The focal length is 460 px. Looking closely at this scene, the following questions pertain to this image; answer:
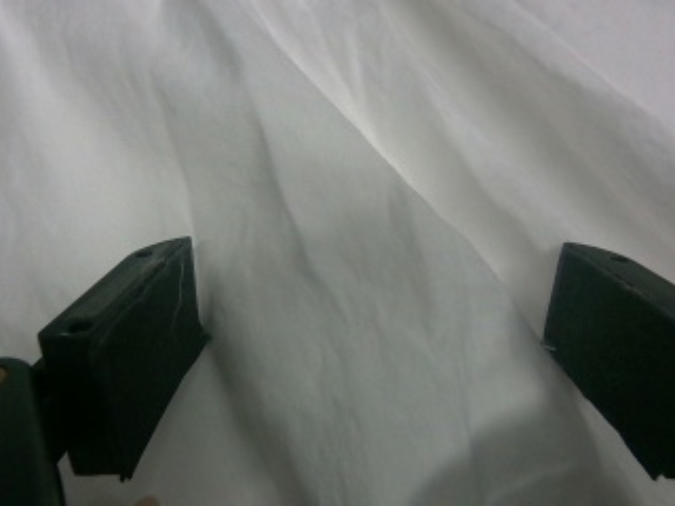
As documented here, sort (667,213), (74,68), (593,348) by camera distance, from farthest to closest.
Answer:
(74,68) > (667,213) > (593,348)

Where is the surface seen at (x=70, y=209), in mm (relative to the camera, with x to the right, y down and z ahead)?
(-92, -15, 156)

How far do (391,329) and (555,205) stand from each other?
2.86 inches

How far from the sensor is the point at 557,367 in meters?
0.112

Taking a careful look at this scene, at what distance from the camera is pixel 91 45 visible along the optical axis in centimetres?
18.0

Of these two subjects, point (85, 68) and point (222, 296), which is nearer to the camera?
point (222, 296)

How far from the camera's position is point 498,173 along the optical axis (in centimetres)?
15.1

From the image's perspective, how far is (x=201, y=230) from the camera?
0.151 m

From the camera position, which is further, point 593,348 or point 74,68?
point 74,68

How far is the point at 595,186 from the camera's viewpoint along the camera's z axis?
0.150 metres

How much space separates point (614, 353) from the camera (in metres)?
0.085

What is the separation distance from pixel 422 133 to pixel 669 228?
0.272 feet

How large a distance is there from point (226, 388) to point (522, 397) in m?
0.073

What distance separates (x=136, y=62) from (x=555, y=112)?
15.5 cm

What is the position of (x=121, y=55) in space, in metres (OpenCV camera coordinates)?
(-0.084, -0.077, 0.176)

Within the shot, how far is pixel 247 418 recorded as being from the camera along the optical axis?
11.5cm

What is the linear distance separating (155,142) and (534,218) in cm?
13.4

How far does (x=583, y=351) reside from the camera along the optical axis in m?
0.094

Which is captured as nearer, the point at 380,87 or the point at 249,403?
the point at 249,403

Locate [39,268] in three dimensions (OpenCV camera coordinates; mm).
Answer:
(-97, 5, 147)

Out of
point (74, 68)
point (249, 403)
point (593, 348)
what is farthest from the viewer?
point (74, 68)

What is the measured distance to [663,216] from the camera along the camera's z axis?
14.4cm
